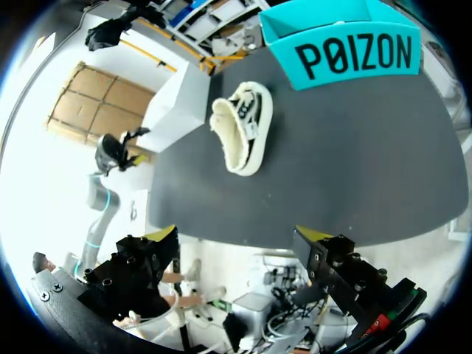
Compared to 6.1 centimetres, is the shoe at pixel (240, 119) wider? Yes
